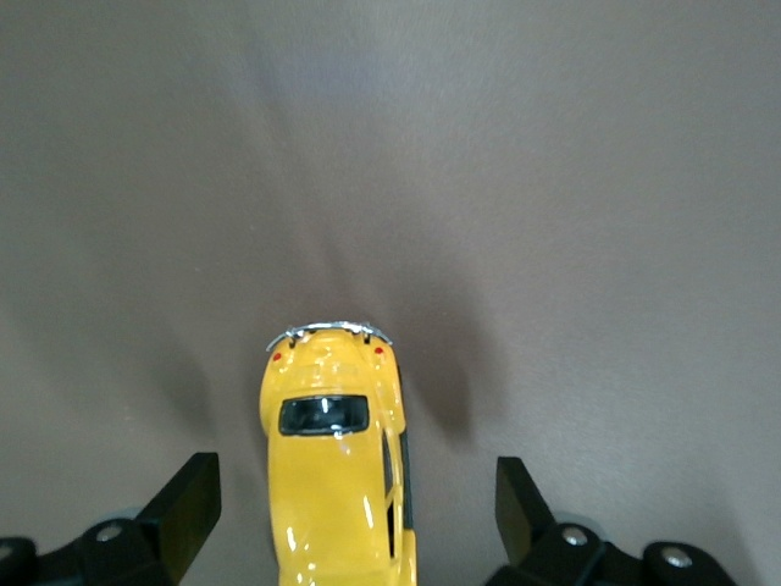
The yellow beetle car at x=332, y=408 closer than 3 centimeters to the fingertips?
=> No
